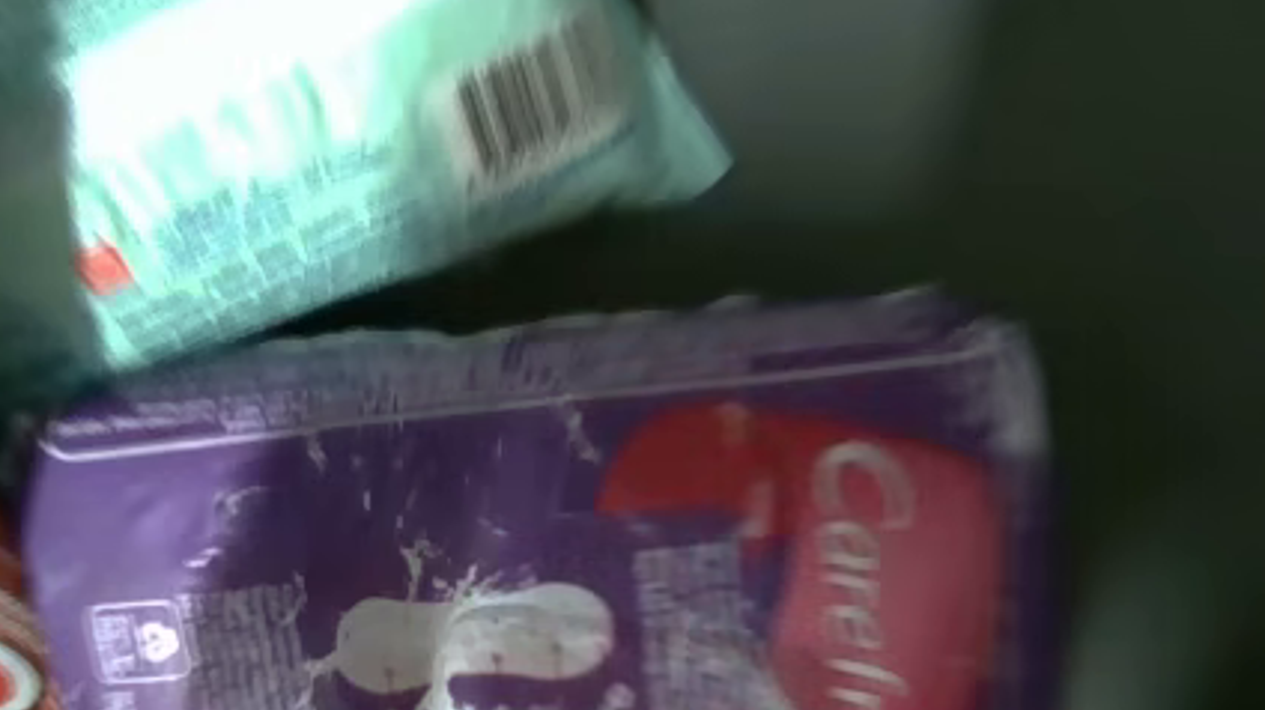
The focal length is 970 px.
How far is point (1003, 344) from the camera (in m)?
0.10
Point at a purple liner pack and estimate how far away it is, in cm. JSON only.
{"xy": [547, 607], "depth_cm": 11.2}
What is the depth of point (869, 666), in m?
0.11
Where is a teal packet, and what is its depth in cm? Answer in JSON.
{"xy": [189, 144], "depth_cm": 11.6}
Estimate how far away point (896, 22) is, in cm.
14.3
